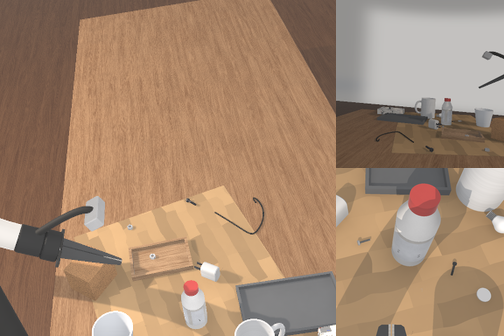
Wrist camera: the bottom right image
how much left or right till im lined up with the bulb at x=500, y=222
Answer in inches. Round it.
Right 6 in

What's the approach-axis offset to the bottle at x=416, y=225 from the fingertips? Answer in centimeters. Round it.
14 cm

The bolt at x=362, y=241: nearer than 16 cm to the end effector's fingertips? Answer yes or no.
No

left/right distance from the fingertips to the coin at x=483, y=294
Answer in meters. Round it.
Right 0.12 m

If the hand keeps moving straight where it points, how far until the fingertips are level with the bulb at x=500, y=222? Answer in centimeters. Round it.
23 cm

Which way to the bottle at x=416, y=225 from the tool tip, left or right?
Right

